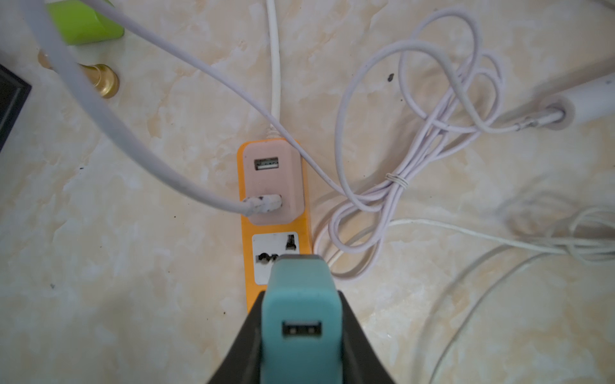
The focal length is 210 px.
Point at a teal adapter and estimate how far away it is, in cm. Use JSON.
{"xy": [302, 303], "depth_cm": 6.5}
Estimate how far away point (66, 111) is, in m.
0.209
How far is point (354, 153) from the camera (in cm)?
17.8
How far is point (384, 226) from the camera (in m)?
0.152
